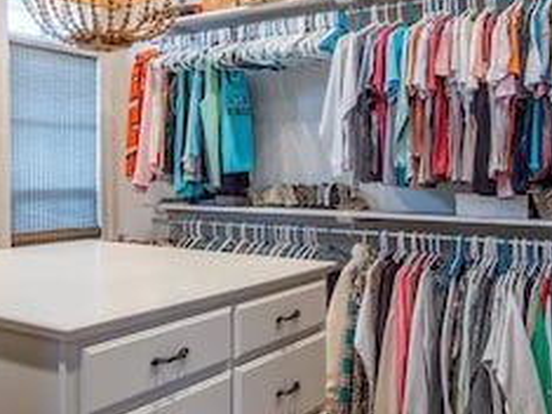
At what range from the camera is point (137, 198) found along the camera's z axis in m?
4.70

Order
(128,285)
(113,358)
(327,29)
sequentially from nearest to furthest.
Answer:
1. (113,358)
2. (128,285)
3. (327,29)

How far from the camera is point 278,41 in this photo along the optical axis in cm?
356

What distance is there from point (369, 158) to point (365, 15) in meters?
0.79

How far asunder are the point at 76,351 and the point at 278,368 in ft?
2.67

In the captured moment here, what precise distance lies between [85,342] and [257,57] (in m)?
2.37

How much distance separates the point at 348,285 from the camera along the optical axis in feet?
10.8

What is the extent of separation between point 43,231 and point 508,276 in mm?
2683

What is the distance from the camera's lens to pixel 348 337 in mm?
3258

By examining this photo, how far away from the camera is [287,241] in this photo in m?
3.81

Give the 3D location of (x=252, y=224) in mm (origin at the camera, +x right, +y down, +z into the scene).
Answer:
(-143, 92, 3942)

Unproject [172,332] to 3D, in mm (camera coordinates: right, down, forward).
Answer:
(-255, 301, 1714)

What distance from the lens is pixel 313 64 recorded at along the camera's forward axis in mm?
3810

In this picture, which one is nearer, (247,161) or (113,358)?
(113,358)

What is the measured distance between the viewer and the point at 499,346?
286cm

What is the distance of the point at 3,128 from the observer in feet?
12.8

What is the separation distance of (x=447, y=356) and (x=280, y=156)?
4.90 ft

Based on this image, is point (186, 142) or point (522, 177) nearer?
point (522, 177)

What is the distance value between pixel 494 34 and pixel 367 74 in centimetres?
57

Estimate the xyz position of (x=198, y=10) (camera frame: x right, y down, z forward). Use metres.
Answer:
(-0.44, -1.09, 3.86)

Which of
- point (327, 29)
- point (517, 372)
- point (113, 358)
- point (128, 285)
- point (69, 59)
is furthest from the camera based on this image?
point (69, 59)

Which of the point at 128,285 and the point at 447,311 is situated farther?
the point at 447,311

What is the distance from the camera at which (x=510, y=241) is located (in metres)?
3.13
